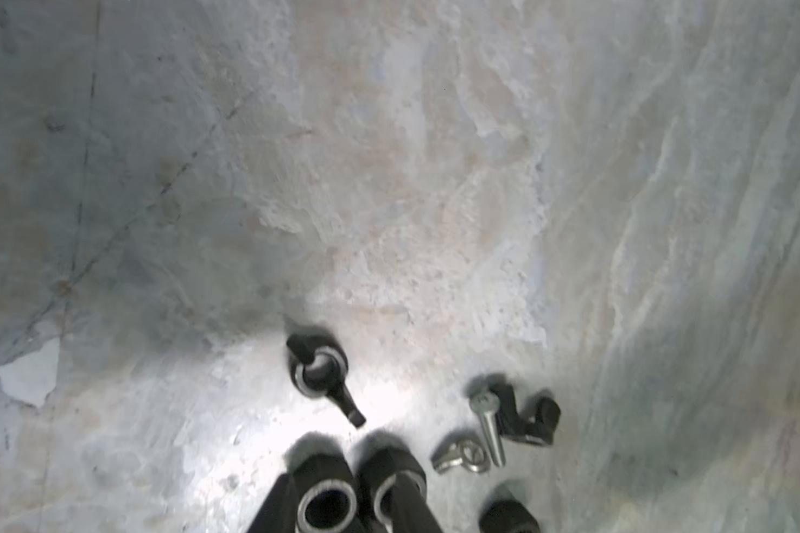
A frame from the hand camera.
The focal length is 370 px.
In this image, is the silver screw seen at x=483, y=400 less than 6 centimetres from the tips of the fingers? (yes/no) No.
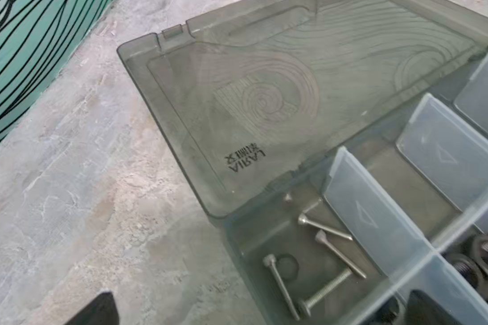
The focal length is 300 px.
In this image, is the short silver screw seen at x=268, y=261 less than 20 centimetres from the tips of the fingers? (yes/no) Yes.
